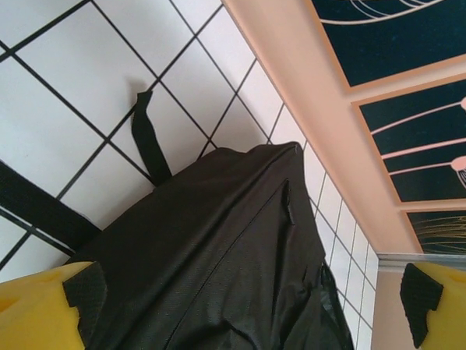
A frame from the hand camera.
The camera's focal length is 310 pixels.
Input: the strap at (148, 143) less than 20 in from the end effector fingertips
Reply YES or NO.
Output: YES.
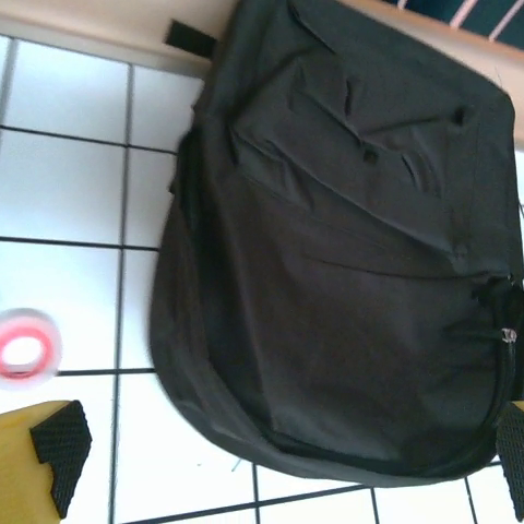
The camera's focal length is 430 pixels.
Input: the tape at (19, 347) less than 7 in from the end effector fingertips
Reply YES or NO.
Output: NO.
